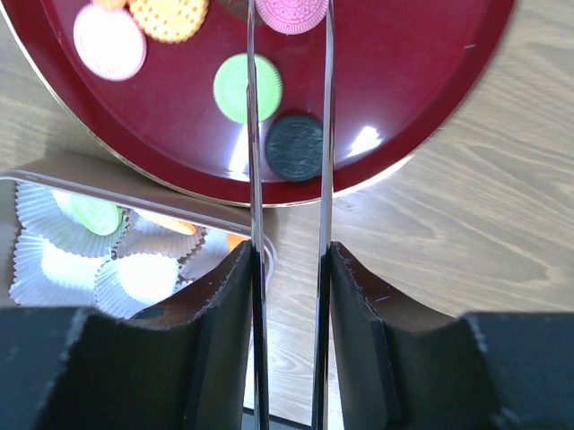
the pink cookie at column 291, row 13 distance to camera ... 0.20 m
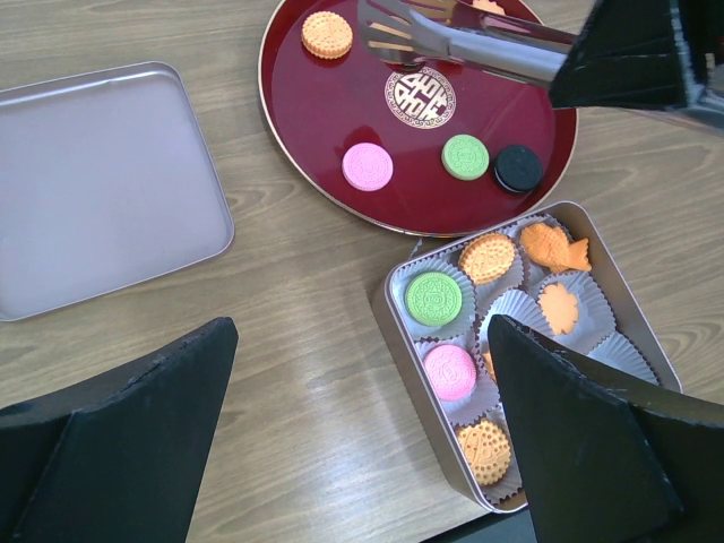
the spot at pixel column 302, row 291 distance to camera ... 0.36 m
